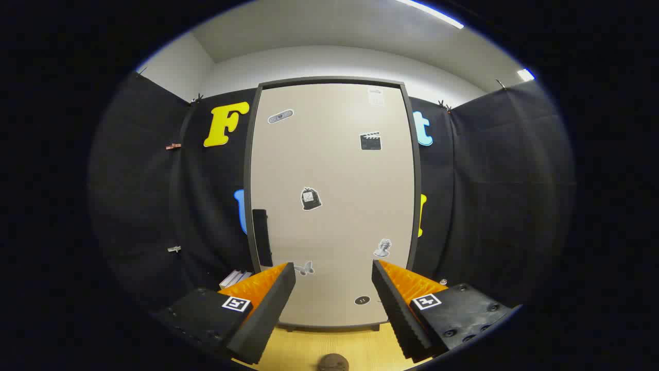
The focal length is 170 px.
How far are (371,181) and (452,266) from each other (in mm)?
1067

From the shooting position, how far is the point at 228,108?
73.6 cm

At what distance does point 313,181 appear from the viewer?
0.370 metres

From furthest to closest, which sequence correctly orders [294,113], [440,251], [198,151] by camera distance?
[440,251]
[198,151]
[294,113]

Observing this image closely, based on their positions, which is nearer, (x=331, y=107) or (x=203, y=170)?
(x=331, y=107)

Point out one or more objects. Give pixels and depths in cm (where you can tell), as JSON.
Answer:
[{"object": "shoe cabinet door", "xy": [332, 206], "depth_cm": 37.2}, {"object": "floor", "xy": [329, 348]}]

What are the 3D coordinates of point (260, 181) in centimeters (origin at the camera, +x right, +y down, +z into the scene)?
(-17.0, -2.8, 36.6)

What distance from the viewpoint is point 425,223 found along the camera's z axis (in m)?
0.902

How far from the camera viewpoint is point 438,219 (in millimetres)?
902

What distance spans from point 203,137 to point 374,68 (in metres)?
1.265

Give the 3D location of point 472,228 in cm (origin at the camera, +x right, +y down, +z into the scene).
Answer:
(89.6, 26.4, 79.3)

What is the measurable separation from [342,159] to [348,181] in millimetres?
59

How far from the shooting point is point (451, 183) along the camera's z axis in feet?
2.950

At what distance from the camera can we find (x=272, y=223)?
368mm

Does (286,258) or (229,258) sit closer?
(286,258)

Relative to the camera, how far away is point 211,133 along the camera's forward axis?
72.6 cm

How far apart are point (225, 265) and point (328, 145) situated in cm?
94.4

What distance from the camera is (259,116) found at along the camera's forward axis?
0.360 meters
